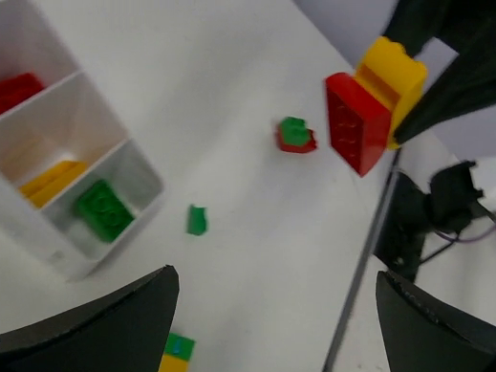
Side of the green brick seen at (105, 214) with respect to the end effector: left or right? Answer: left
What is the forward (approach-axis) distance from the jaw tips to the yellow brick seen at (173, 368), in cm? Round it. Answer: 3 centimetres
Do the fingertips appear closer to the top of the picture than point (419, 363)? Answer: yes
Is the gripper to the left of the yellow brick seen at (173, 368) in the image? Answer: no
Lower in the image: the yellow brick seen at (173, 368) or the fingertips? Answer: the yellow brick seen at (173, 368)
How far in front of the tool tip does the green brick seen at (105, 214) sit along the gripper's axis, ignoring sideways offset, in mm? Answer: 133 millimetres
